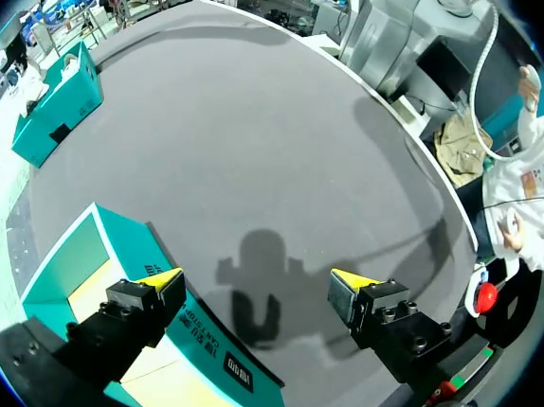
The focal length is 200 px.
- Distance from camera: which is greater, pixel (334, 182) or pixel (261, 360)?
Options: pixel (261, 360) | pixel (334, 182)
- pixel (334, 182)
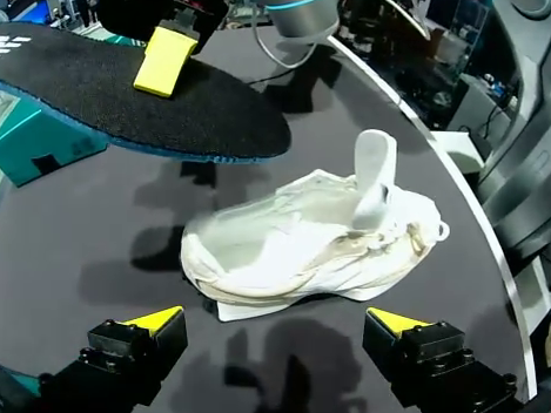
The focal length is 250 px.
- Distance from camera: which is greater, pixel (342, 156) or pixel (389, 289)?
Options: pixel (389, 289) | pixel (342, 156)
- pixel (342, 156)
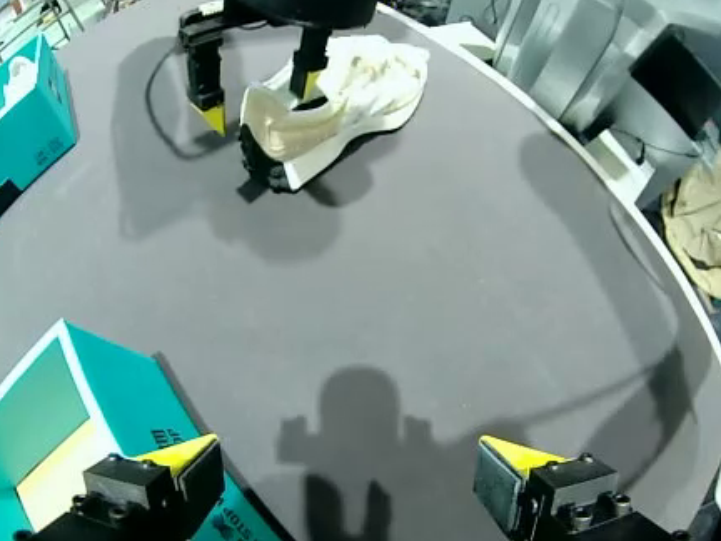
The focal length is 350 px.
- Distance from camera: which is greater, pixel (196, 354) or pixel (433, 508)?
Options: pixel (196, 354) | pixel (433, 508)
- pixel (196, 354)
